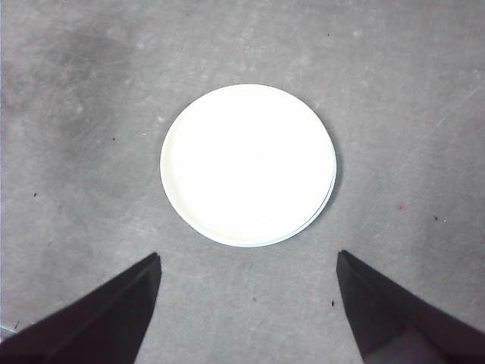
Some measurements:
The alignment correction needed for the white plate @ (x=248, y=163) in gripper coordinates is 0.1 cm left and 6.2 cm down.
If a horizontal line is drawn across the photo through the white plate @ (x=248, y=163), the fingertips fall below it.
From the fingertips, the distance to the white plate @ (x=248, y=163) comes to 30.8 cm.
